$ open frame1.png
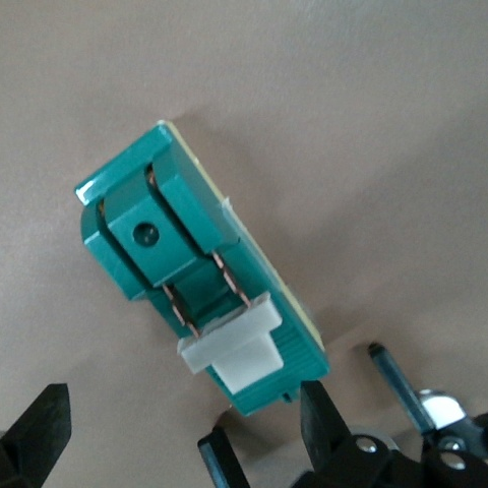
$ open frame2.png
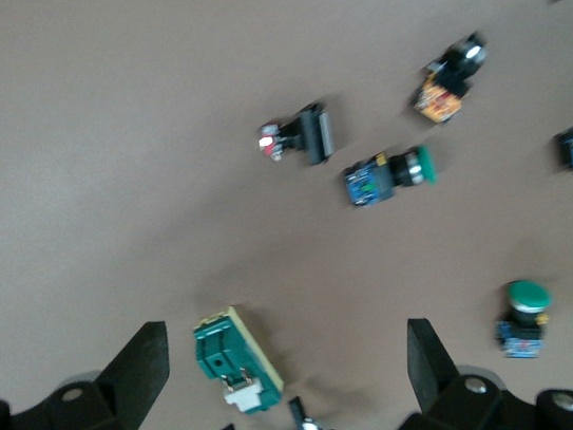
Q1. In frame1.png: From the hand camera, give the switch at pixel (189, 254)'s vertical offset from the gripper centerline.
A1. Up by 60 millimeters.

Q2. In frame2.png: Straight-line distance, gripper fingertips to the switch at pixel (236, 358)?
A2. 283 millimeters.

